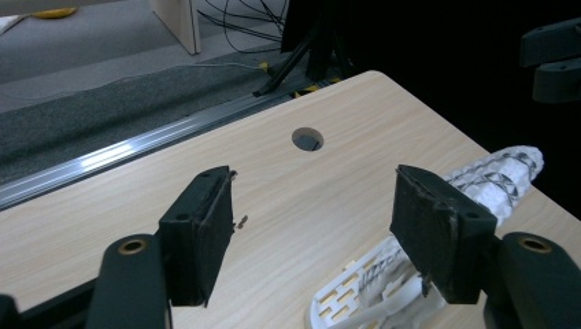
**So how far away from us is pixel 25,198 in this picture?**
It's about 97.0 cm away.

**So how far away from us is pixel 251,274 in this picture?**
It's about 31.8 cm away.

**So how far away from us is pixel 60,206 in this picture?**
It's about 33.5 cm away.

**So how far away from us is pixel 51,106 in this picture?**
It's about 125.7 cm away.

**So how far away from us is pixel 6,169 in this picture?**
It's about 105.6 cm away.

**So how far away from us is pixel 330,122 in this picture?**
It's about 48.4 cm away.

